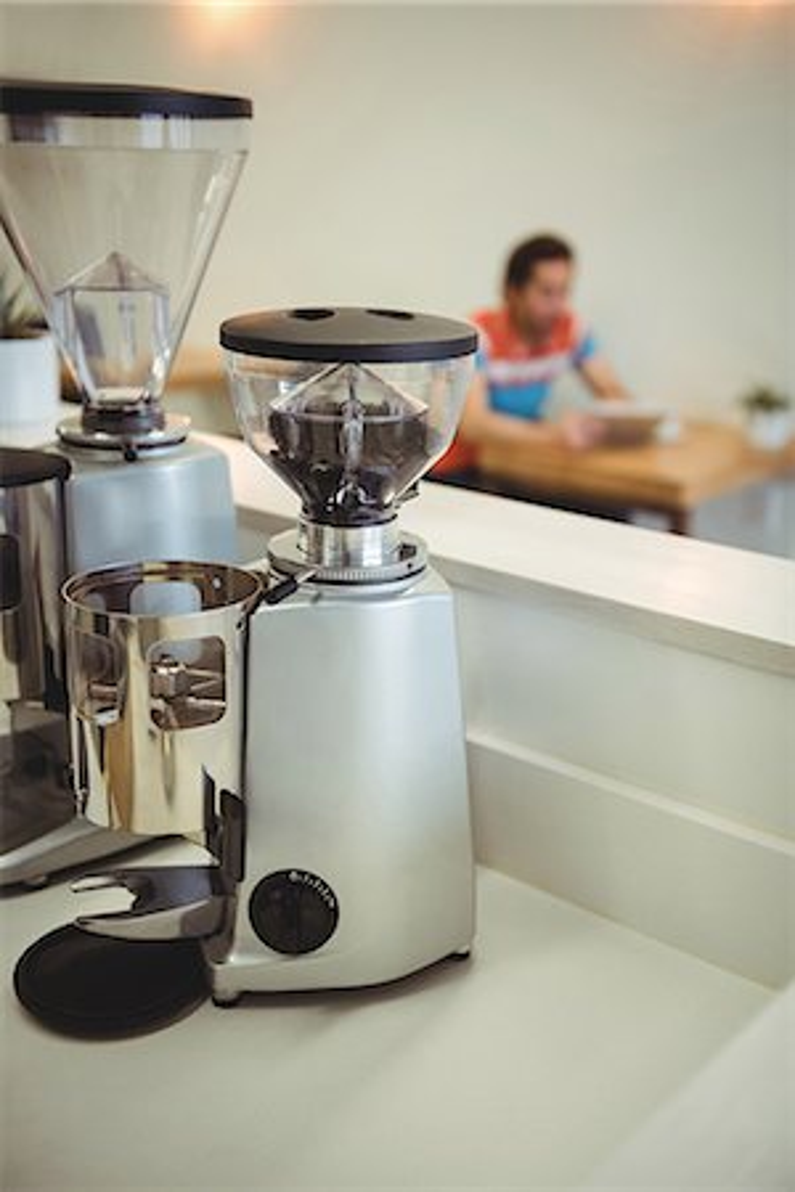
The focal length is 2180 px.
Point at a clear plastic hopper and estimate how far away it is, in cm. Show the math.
Pixel: (348, 401)
Edges: (231, 390), (459, 414)
Apparent span = √((459 − 231)² + (414 − 390)²) = 229 px
Actual span ≈ 15.9 cm
Distance = focal length × actual span / apparent span = 2180 × 15.9 / 229 = 151.4 cm
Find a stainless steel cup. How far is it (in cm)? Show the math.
Pixel: (157, 690)
Edges: (147, 833), (168, 562)
Apparent span = √((168 − 147)² + (833 − 562)²) = 272 px
Actual span ≈ 18.5 cm
Distance = focal length × actual span / apparent span = 2180 × 18.5 / 272 = 148.3 cm
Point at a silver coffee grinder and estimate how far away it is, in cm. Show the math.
Pixel: (287, 695)
Edges: (223, 1002), (367, 313)
Apparent span = √((367 − 223)² + (1002 − 313)²) = 704 px
Actual span ≈ 49.0 cm
Distance = focal length × actual span / apparent span = 2180 × 49.0 / 704 = 151.7 cm
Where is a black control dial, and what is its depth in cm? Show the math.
Pixel: (292, 912)
Edges: (253, 896), (335, 928)
Apparent span = √((335 − 253)² + (928 − 896)²) = 88 px
Actual span ≈ 6.2 cm
Distance = focal length × actual span / apparent span = 2180 × 6.2 / 88 = 153.6 cm
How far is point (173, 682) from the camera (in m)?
1.527
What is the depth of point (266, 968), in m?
1.552
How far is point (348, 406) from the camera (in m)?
1.507
